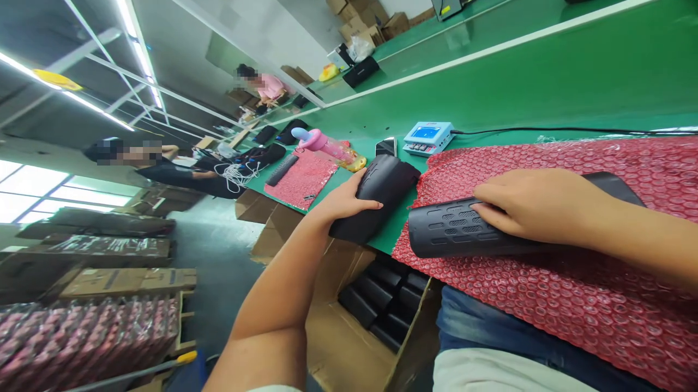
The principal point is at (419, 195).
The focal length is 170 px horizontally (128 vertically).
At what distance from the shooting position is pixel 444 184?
1.150 feet

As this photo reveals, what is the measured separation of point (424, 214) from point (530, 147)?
0.24 m

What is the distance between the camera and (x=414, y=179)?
0.36 metres

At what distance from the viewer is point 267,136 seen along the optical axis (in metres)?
1.60

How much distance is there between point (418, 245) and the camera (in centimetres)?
21.7

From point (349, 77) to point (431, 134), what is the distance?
106.5 centimetres

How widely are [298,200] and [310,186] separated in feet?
0.27

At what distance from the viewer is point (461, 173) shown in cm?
34.4

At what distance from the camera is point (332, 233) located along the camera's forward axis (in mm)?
310

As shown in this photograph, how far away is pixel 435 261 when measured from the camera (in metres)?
0.28

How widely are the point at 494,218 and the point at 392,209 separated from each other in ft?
0.73

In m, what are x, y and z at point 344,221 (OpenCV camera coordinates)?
(-0.134, 0.061, 0.311)

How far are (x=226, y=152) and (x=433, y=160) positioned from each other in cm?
248.2

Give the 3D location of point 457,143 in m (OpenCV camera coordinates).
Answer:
(0.088, -0.160, 0.399)

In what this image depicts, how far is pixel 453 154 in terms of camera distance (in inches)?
14.39

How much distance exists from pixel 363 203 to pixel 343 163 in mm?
291

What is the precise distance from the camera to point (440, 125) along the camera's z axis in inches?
14.83

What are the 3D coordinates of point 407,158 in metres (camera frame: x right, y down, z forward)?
(-0.032, -0.128, 0.450)
